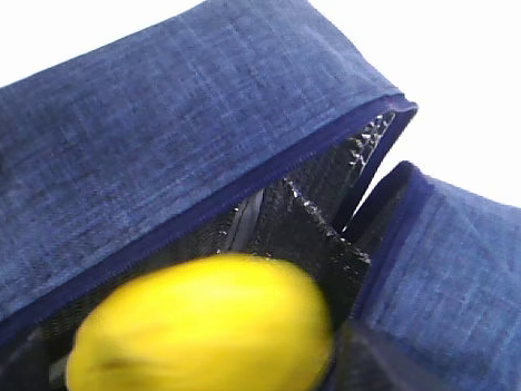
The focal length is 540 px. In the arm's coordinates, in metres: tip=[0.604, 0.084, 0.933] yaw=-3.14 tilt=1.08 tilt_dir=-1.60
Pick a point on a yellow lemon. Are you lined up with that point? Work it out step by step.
Yellow lemon: at (200, 368)
Spot straight below the gripper: (190, 361)
Offset right in the picture ≈ 0.003 m
Offset up in the picture ≈ -0.001 m
Picture right, in the arm's axes = (cos(yaw), sin(yaw)) = (cos(-3.14), sin(-3.14)) = (-1.000, -0.002)
Picture up, in the arm's axes = (-sin(yaw), cos(yaw)) = (0.002, -1.000)
Move = offset right × picture right + offset up × picture up = 0.003 × (-1.000, -0.002) + (-0.001) × (0.002, -1.000) = (-0.003, 0.001) m
Target = tip + move = (0.604, 0.084) + (-0.003, 0.001) = (0.601, 0.085) m
Length of the move = √((-0.003)² + 0.001²) = 0.003 m
Lined up (within 0.02 m)? 0.003 < 0.02, so yes
